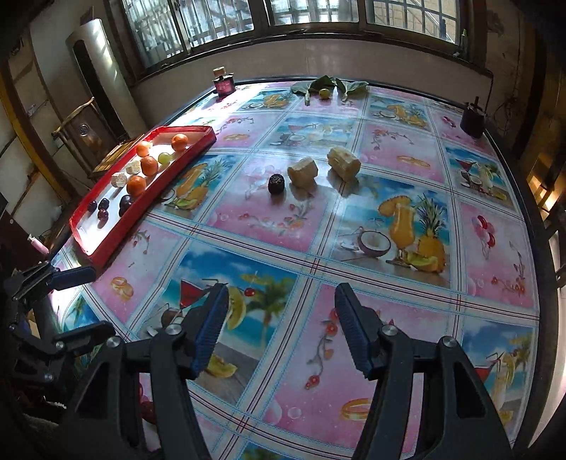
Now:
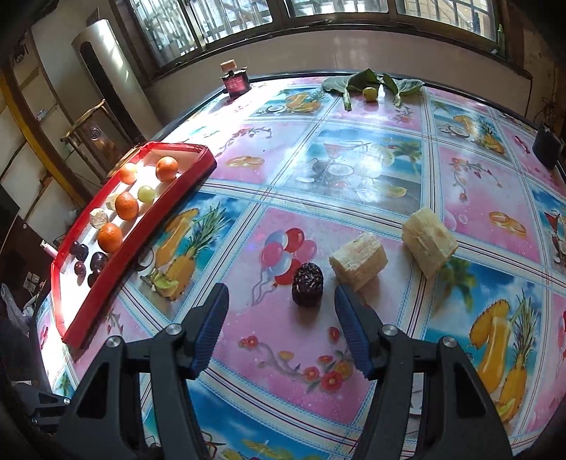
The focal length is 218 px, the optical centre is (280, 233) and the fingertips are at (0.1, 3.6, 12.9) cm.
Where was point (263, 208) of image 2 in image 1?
[250, 158]
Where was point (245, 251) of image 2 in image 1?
[240, 177]
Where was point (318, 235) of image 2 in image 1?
[282, 167]
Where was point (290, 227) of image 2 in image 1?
[266, 165]
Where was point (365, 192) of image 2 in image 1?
[311, 147]
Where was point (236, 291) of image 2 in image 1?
[236, 194]
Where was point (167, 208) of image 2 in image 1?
[184, 163]
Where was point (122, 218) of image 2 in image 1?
[145, 174]
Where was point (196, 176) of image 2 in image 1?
[203, 145]
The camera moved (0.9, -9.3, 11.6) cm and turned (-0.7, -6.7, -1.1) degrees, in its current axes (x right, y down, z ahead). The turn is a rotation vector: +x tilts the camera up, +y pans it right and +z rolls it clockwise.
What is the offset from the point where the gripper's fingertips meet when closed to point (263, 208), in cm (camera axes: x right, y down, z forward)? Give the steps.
Match in image 1: (250, 158)
Lens distortion: too large to triangulate
Depth by eye ≈ 19.2 cm
Right of the camera = (x - centre x) * depth / focal length = (263 - 280) * 19.2 / 218 = -1.5 cm
Down from the camera = (y - centre y) * depth / focal length = (208 - 233) * 19.2 / 218 = -2.2 cm
From the fingertips = (right, down, depth) - fingertips = (-1.5, -2.2, 19.2) - (0.1, 3.6, 12.9) = (-1.6, -5.8, 6.3) cm
Would the fingertips close on that exact spot? no
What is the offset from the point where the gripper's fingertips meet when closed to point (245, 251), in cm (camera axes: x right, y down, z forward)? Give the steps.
Match in image 1: (240, 177)
Lens distortion: small
With the camera's turn undone = (240, 177) rotated by (0.7, 6.7, 1.1) degrees = (267, 174)
Disparity in y = 174 - 251 = -77 px
Pixels from centre = 174 - 233 = -59 px
Depth = (focal length * move down - pixels from centre * move ahead) / disparity = (218 * (-9.3) - (-59) * 11.6) / (-77) = (-2027.4 - (-684.4)) / (-77) = -1343 / (-77) = 17.4 cm
Right of the camera = (x - centre x) * depth / focal length = (245 - 280) * 17.4 / 218 = -2.8 cm
Down from the camera = (y - centre y) * depth / focal length = (251 - 233) * 17.4 / 218 = 1.4 cm
From the fingertips = (right, down, depth) - fingertips = (-2.8, 1.4, 17.4) - (0.1, 3.6, 12.9) = (-2.9, -2.2, 4.5) cm
Would the fingertips close on that exact spot? no
